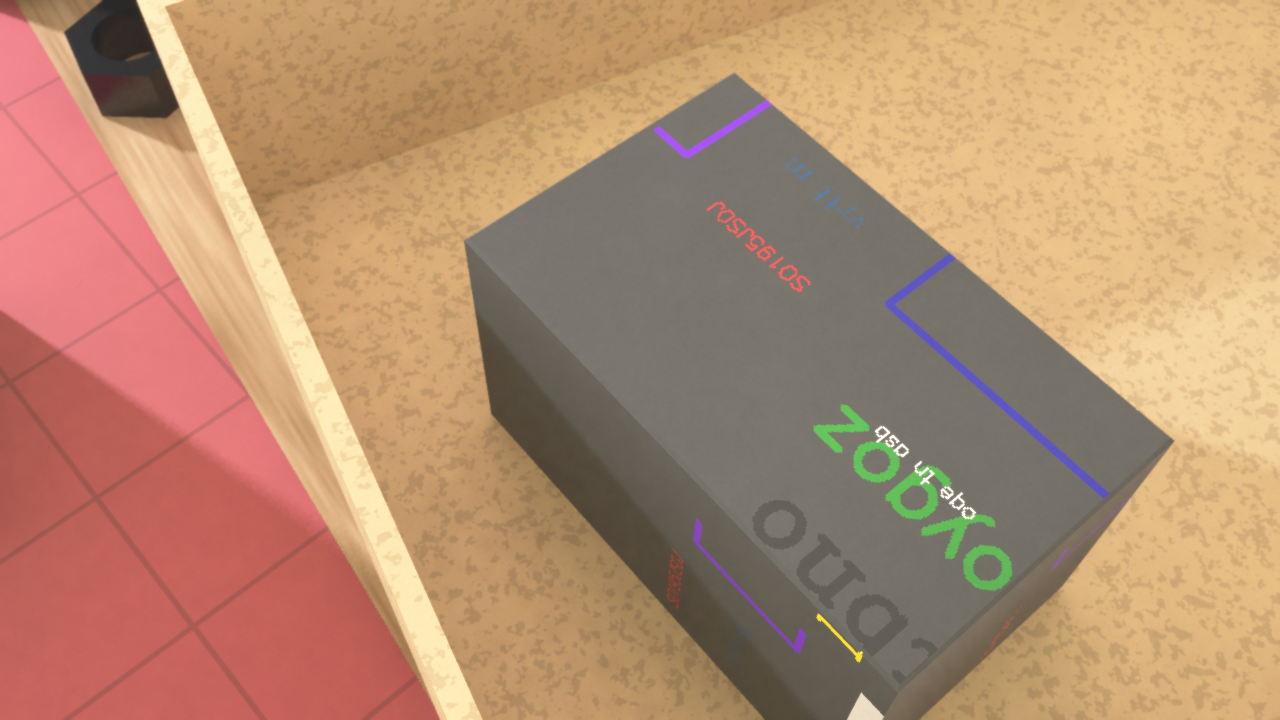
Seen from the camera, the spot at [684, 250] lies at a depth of 0.255 m.
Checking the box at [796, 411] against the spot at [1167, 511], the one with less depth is the box at [796, 411].
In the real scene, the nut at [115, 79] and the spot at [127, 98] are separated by 0.007 m, point to point.
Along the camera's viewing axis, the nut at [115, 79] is 0.356 m out.
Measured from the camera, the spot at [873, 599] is 0.216 m away.
